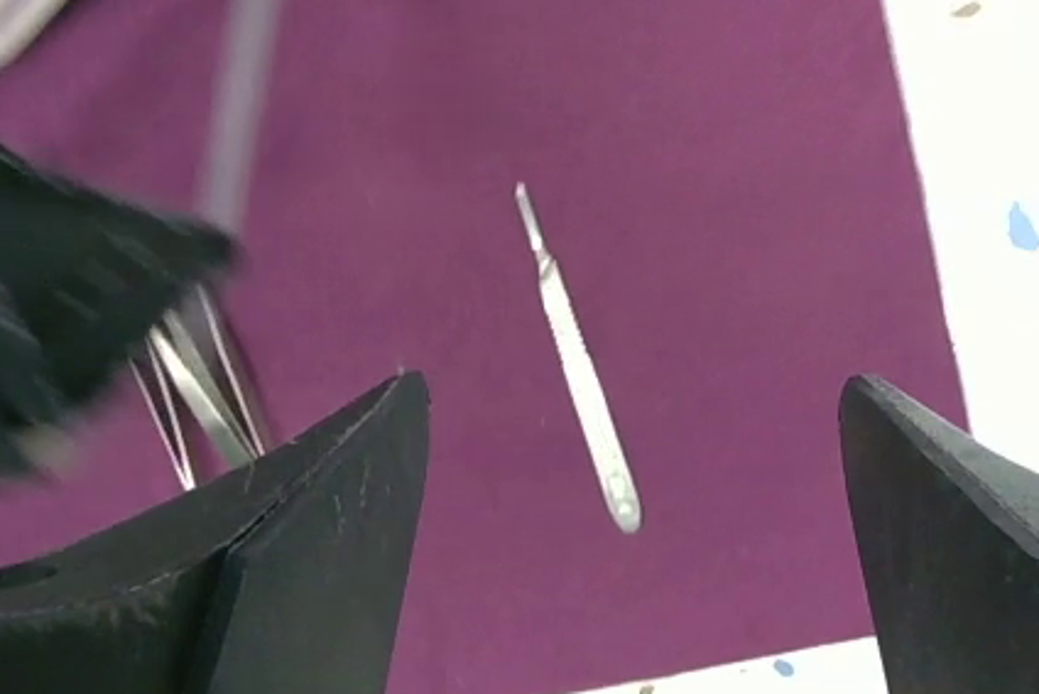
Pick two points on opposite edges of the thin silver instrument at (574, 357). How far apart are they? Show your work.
True size ≈ 13.8 cm
Opposite edges: (517, 183), (632, 530)
Size in the image = √((632 − 517)² + (530 − 183)²) = 366 px
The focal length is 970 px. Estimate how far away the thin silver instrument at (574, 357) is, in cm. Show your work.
Distance from the camera = focal length × true size ÷ size in the image = 970 × 13.8 ÷ 366 = 36.6 cm
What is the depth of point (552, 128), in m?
0.342
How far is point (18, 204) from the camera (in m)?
0.220
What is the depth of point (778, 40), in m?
0.332
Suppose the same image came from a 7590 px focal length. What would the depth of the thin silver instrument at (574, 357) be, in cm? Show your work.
Distance from the camera = focal length × true size ÷ size in the image = 7590 × 13.8 ÷ 366 = 286.2 cm
